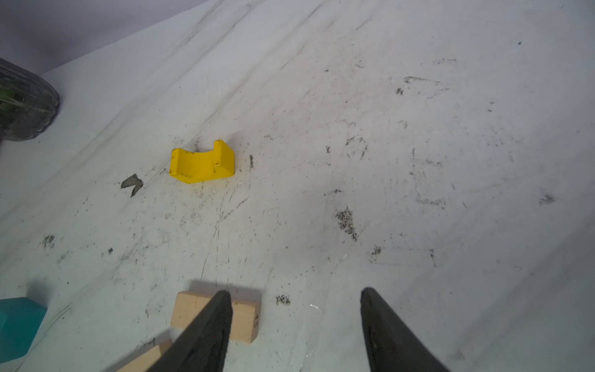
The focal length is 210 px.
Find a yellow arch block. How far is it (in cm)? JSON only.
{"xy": [193, 167], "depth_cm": 22.5}
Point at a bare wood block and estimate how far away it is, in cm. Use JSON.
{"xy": [191, 303], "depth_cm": 18.4}
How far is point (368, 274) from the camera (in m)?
0.173
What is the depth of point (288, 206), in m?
0.206
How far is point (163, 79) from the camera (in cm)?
30.6
